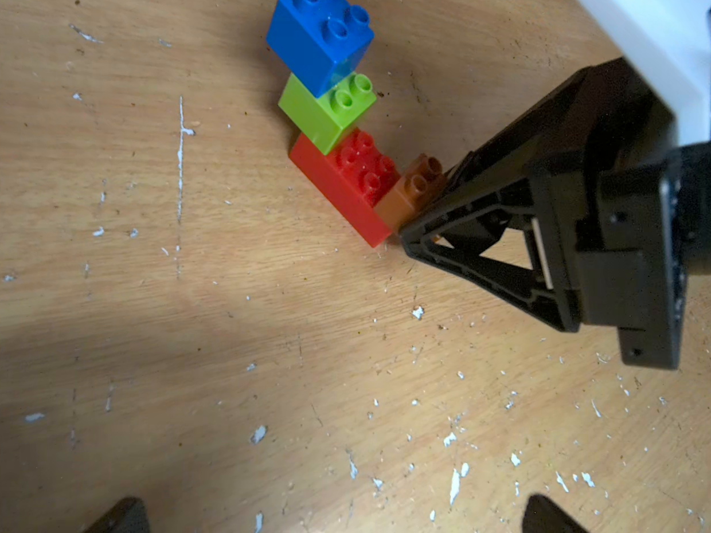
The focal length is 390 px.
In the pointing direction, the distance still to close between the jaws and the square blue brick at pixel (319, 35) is 11 cm.
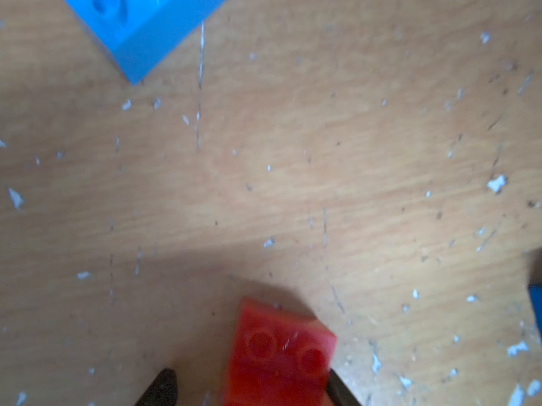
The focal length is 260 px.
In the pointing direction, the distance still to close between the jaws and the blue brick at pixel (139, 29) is 4 cm.
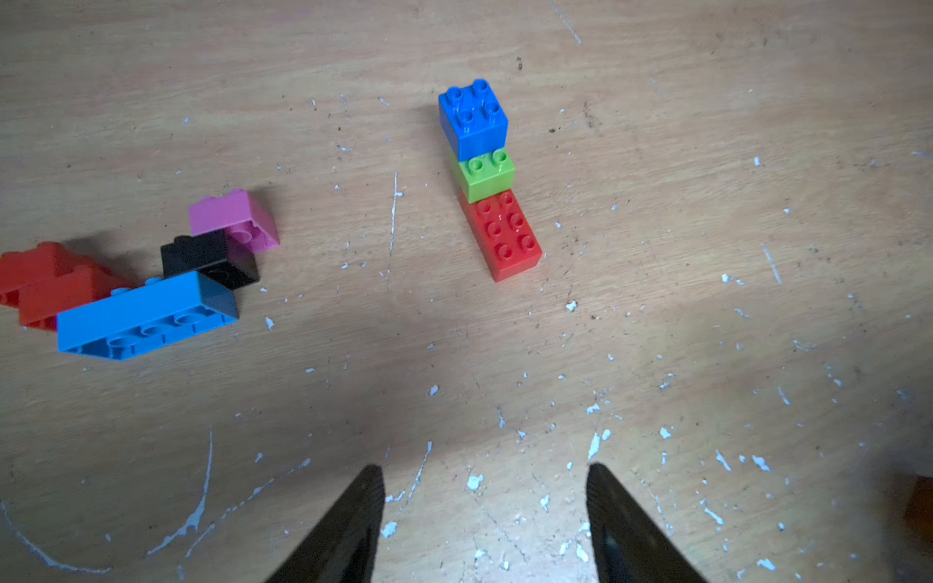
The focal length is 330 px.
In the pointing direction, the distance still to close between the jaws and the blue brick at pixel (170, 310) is 8 cm.
